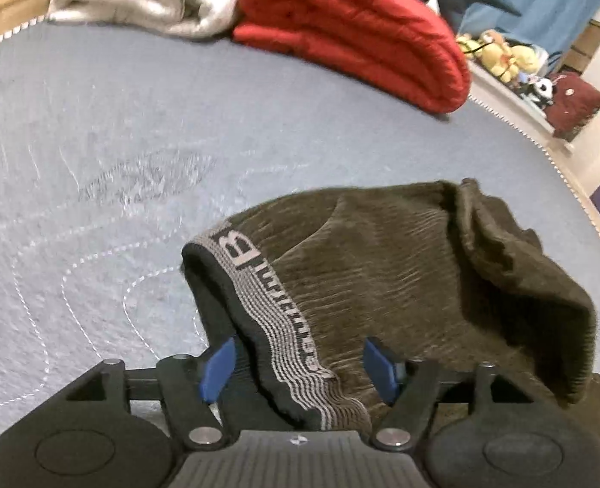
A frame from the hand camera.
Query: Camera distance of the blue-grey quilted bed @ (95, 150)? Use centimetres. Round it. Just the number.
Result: 27
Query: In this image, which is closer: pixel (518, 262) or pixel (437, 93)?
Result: pixel (518, 262)
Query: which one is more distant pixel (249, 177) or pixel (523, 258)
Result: pixel (249, 177)
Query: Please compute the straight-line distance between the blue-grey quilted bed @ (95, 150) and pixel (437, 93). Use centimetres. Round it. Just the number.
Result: 74
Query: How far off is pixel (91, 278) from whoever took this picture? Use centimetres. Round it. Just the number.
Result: 19
